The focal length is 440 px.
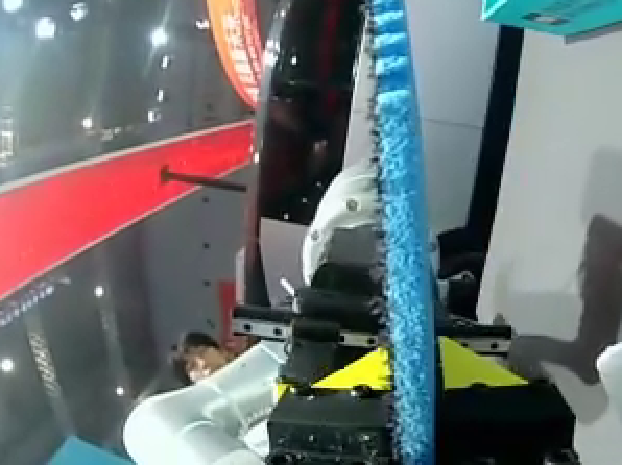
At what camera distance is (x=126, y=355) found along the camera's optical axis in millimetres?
6191

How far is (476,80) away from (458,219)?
2.763 ft

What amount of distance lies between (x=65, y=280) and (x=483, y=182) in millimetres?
5148

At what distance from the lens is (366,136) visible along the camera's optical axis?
2.553 m

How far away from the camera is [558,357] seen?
1.617ft

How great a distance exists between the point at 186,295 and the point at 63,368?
219.2 centimetres

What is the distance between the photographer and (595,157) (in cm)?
44.1

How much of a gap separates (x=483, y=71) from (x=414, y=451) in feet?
8.425

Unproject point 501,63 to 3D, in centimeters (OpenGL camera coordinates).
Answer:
(106.3, 96.6, -222.0)

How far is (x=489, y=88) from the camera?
2.279 metres

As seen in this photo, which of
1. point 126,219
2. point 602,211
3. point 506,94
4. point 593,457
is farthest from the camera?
point 126,219

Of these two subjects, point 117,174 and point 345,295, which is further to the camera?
point 117,174

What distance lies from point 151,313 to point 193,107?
3008 millimetres

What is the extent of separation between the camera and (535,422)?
0.227 feet

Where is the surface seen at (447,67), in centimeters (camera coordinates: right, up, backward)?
(75.5, 94.0, -230.6)

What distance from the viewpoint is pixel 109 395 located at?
5852mm

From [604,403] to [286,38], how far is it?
2567 mm

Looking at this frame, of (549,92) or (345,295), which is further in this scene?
(549,92)

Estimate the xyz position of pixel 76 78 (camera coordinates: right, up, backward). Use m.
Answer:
(-2.952, 1.698, -4.606)

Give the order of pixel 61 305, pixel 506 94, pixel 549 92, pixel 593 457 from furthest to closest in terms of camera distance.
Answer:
pixel 61 305 > pixel 506 94 > pixel 549 92 > pixel 593 457

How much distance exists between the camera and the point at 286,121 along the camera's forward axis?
267.4 cm

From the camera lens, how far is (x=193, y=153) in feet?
19.587

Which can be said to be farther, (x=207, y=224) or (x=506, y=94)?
(x=207, y=224)
